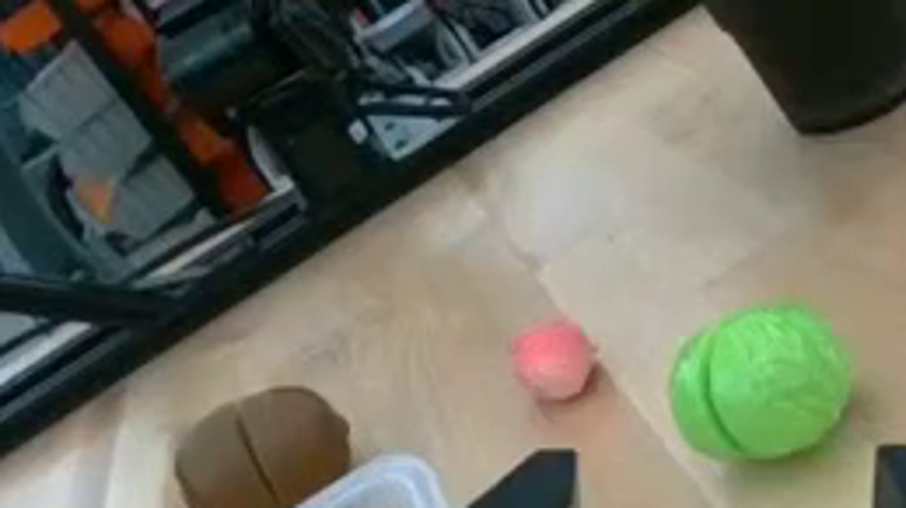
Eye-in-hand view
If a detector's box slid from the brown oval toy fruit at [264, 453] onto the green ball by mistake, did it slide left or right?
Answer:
Right.
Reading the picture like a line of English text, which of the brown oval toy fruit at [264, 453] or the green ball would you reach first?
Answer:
The brown oval toy fruit.
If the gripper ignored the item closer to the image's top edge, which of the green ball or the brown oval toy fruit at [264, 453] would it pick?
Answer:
The brown oval toy fruit.
